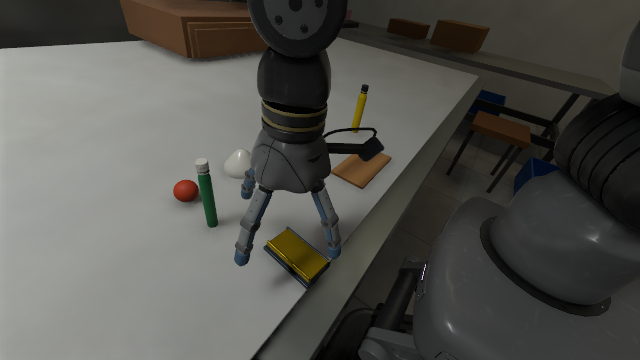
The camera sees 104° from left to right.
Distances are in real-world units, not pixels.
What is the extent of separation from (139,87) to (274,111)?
77.4 cm

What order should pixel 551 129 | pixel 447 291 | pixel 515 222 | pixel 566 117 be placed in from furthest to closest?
pixel 566 117 > pixel 551 129 > pixel 515 222 > pixel 447 291

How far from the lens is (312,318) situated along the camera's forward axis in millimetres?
319

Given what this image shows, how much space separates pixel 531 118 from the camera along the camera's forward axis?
299.0cm

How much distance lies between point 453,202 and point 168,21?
6.700ft

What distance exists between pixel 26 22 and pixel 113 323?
4.89 meters

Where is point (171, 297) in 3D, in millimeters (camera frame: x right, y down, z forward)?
(-179, 142, 302)

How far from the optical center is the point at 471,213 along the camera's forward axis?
0.38 m

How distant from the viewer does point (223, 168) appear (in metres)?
0.51

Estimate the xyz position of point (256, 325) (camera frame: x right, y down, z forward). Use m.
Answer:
(-0.074, 0.169, 0.291)

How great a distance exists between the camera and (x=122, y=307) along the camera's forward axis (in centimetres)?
28.6

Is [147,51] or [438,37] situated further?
[438,37]

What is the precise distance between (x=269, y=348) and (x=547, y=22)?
16.531 ft

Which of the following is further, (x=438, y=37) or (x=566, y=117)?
(x=566, y=117)

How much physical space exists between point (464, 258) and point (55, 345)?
0.45 meters

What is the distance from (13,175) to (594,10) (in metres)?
5.27

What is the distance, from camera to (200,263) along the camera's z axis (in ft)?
1.12

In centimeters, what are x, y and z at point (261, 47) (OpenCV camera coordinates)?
(-28.6, -64.8, 122.5)

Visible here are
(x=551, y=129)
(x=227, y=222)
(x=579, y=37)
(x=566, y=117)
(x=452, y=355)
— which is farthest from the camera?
(x=566, y=117)

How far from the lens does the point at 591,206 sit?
0.812 ft

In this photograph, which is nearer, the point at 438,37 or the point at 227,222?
the point at 227,222

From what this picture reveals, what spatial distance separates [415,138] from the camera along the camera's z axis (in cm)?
74.1

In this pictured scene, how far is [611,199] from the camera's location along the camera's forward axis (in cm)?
22.3
